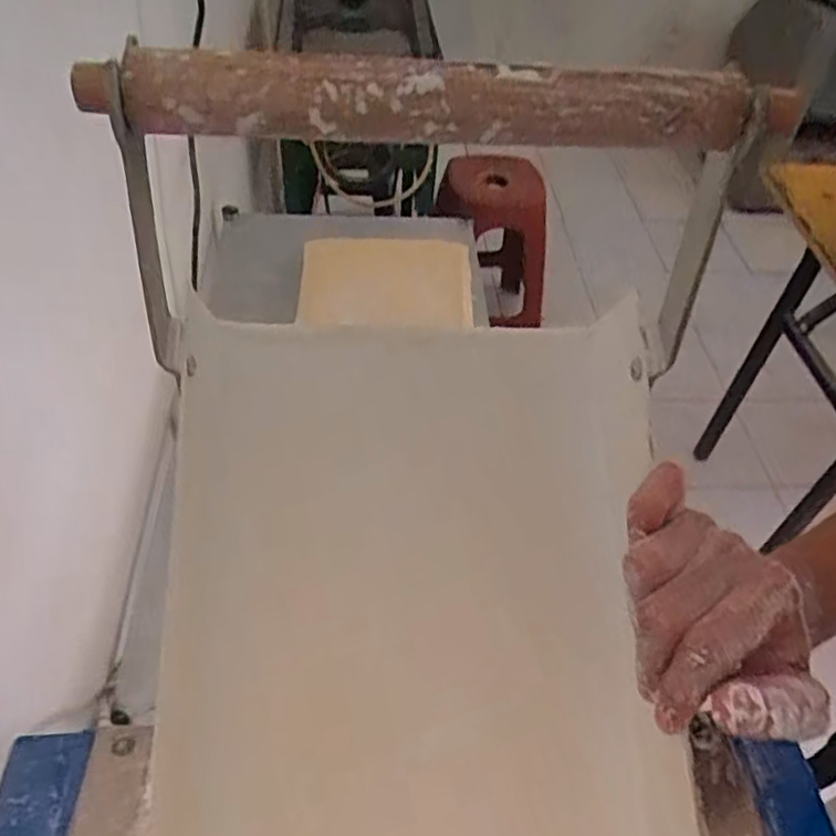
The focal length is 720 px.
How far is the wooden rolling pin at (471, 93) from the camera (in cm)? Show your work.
Edges: (123, 88), (751, 111)
Actual size: about 23.0 cm
Size in pixels = sqrt((751 - 123)^2 + (111 - 88)^2) = 628 px
Depth = focal length * actual size / size in pixels = 720 * 23.0 / 628 = 26.4 cm
